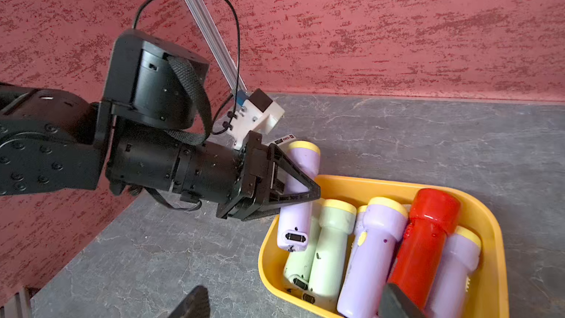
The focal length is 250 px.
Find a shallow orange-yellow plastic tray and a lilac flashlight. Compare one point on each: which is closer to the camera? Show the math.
Shallow orange-yellow plastic tray: pixel (485, 317), depth ~ 22.8 cm
Lilac flashlight: pixel (384, 215), depth ~ 26.6 cm
Comparison: 22.8 < 26.6
Closer to the camera: shallow orange-yellow plastic tray
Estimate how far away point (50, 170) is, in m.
0.176
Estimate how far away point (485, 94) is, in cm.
45.8
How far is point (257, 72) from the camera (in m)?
0.792
